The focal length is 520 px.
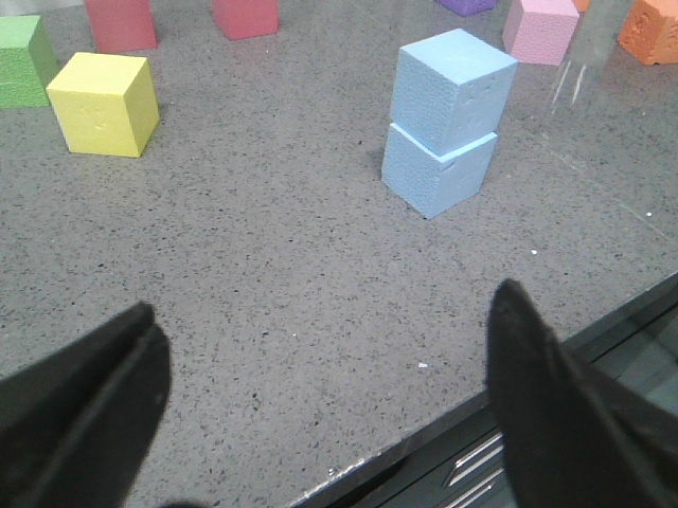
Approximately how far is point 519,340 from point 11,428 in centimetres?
8.0

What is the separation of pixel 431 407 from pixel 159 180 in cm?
27.8

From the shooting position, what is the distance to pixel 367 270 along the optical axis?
1.231ft

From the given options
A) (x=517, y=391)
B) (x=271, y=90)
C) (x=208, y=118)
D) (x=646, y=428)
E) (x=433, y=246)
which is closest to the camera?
(x=646, y=428)

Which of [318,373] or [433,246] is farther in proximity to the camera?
[433,246]

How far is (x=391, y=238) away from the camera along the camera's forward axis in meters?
0.398

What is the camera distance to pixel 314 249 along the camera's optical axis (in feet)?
1.269

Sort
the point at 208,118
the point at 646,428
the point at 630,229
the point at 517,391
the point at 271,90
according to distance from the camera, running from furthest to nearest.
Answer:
the point at 271,90 → the point at 208,118 → the point at 630,229 → the point at 517,391 → the point at 646,428

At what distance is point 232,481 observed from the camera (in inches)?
10.74

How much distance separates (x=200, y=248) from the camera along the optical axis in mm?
381

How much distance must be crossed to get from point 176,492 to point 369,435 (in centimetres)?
10.5

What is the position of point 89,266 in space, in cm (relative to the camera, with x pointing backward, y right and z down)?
(-36.4, -17.4, 2.5)

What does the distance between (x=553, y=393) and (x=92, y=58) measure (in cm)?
45.7

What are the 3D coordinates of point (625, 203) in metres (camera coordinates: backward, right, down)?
(-0.443, 0.242, -0.023)

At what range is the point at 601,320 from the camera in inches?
14.24

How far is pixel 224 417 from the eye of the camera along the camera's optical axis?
29.5 cm

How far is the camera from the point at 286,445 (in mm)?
287

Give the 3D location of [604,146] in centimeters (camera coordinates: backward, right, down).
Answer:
(-49.9, 25.2, -8.0)

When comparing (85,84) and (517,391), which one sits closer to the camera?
(517,391)

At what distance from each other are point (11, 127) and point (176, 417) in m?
0.329

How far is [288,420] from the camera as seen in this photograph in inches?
11.67

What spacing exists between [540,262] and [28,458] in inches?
14.83

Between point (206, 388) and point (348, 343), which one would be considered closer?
point (206, 388)
